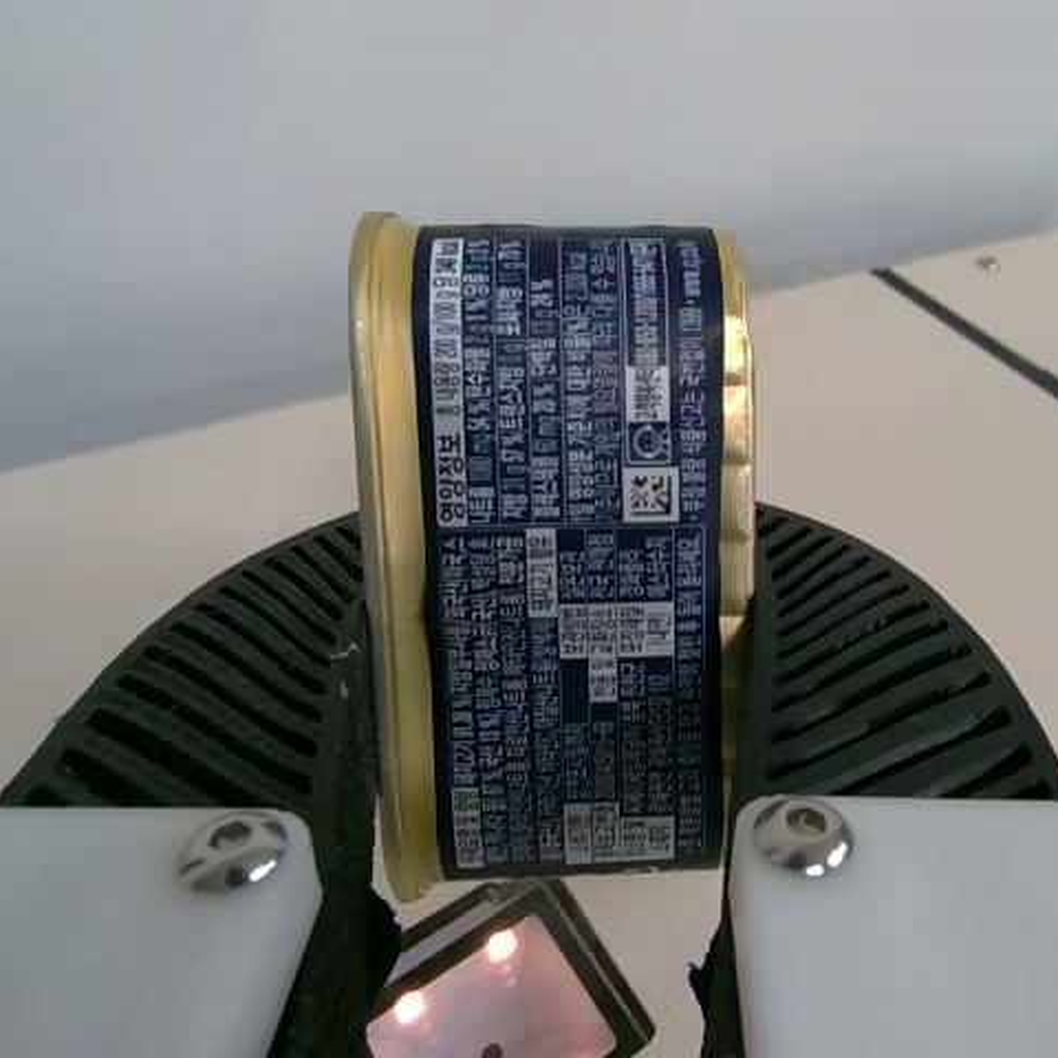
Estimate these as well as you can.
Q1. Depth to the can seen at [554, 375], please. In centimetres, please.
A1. Depth: 10.0 centimetres.

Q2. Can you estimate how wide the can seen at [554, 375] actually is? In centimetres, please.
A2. Close to 4.7 centimetres.

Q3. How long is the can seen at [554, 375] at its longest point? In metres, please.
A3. I'd put the can seen at [554, 375] at 0.080 metres.

